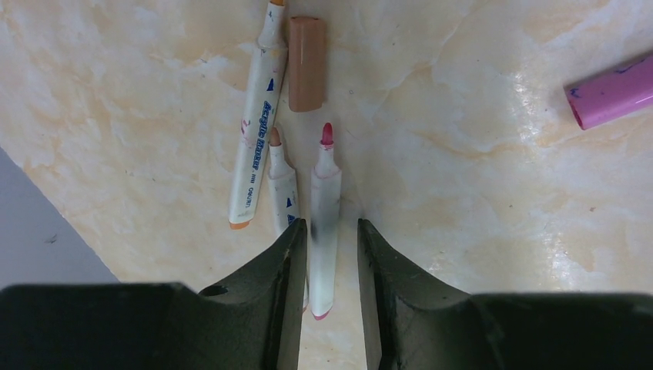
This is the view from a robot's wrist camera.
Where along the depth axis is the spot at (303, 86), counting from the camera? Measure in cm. 11.5 centimetres
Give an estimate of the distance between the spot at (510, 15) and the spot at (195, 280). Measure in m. 0.226 metres
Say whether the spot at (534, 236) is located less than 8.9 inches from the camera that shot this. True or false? true
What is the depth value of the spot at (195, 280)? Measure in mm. 226 millimetres
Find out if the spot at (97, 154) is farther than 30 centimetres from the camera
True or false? false
